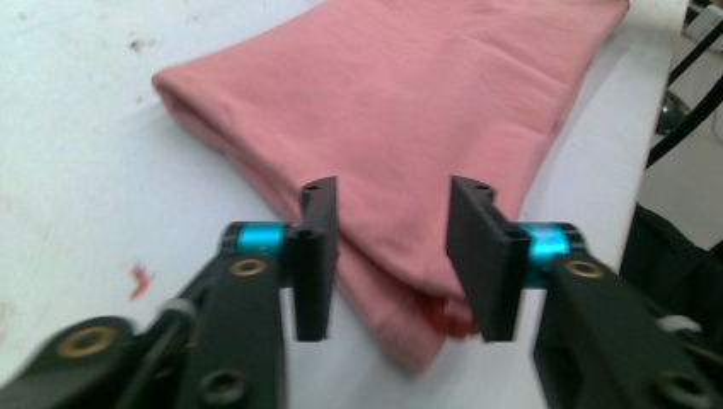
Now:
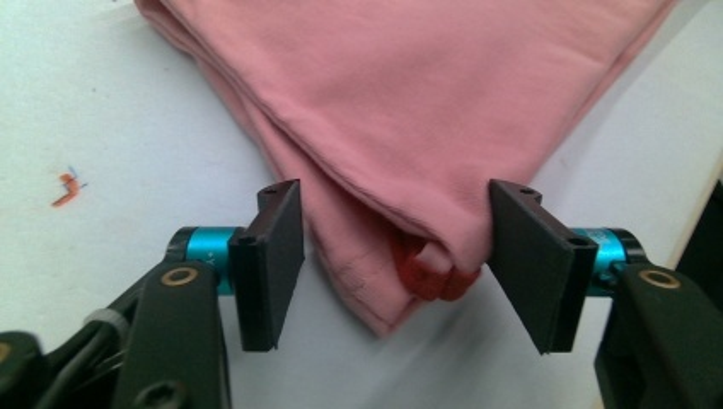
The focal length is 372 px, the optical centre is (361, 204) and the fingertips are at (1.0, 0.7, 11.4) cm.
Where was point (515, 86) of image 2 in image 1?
[486, 158]
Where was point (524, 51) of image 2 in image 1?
[487, 130]
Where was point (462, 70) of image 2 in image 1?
[448, 149]
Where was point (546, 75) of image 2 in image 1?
[507, 149]
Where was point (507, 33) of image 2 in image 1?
[474, 115]
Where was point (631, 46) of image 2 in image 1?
[561, 116]
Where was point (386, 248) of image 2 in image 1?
[412, 302]
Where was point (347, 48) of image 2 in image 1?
[356, 139]
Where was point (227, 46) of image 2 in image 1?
[252, 137]
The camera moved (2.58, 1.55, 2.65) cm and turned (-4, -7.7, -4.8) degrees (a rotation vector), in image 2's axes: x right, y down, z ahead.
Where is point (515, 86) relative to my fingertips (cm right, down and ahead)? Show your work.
In image 1: (486, 158)
Lens distortion: small
With the camera's turn undone = (486, 158) rotated by (4, 7.7, 4.8) degrees = (551, 141)
Shift in y = 141 - 86 = 55 px
Pixels from centre = 141 - 204 = -63 px
Depth = (focal length · move down - pixels from centre · move ahead) / shift = (372 · 1.55 - (-63) · 2.65) / 55 = (576.6 - (-166.95)) / 55 = 743.55 / 55 = 13.5 cm
Right of the camera = (x - centre x) · depth / focal length = (515 - 361) · 13.5 / 372 = 5.6 cm
Down from the camera = (y - centre y) · depth / focal length = (86 - 204) · 13.5 / 372 = -4.3 cm
Offset = (right, down, depth) - fingertips = (5.6, -4.3, 13.5) - (1.0, 0.7, 11.4) = (4.6, -5.0, 2.1) cm
Between the fingers? no
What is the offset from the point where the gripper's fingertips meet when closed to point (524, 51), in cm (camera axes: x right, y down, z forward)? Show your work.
In image 1: (487, 130)
Lens distortion: small
With the camera's turn undone = (487, 130) rotated by (4, 7.7, 4.8) degrees = (556, 111)
Shift in y = 111 - 51 = 60 px
Pixels from centre = 111 - 204 = -93 px
Depth = (focal length · move down - pixels from centre · move ahead) / shift = (372 · 1.55 - (-93) · 2.65) / 60 = (576.6 - (-246.45)) / 60 = 823.05 / 60 = 13.7 cm
Right of the camera = (x - centre x) · depth / focal length = (524 - 361) · 13.7 / 372 = 6.0 cm
Down from the camera = (y - centre y) · depth / focal length = (51 - 204) · 13.7 / 372 = -5.6 cm
Offset = (right, down, depth) - fingertips = (6.0, -5.6, 13.7) - (1.0, 0.7, 11.4) = (5.0, -6.3, 2.3) cm
Between the fingers? no
